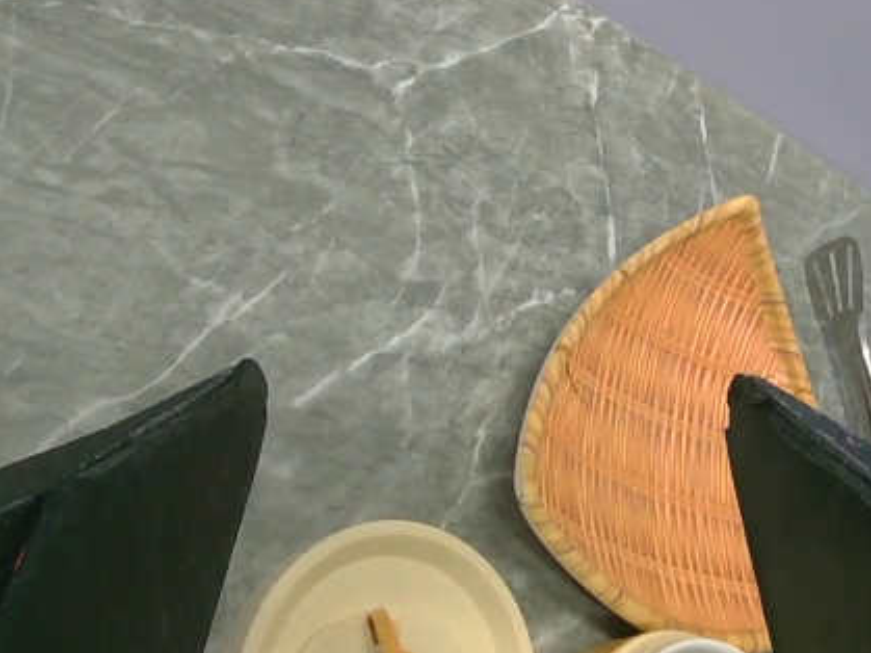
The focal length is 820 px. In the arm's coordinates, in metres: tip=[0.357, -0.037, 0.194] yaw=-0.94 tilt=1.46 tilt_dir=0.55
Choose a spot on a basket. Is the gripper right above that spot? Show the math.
Basket: at (622, 473)
Spot straight below the gripper: (204, 570)
Gap right in the image ≈ 0.181 m
Gap up in the image ≈ 0.070 m
Image right, in the arm's axes = (cos(yaw), sin(yaw)) = (cos(-0.94), sin(-0.94)) = (0.590, -0.808)
Image up, in the arm's axes = (-sin(yaw), cos(yaw)) = (0.808, 0.590)
Move = gap right × image right + gap up × image up = 0.181 × (0.590, -0.808) + 0.070 × (0.808, 0.590) = (0.163, -0.105) m
Target = tip + move = (0.357, -0.037) + (0.163, -0.105) = (0.520, -0.142) m
Length of the move = √(0.163² + (-0.105)²) = 0.194 m
Lined up (within 0.02 m)? 0.194 ≥ 0.02, so no
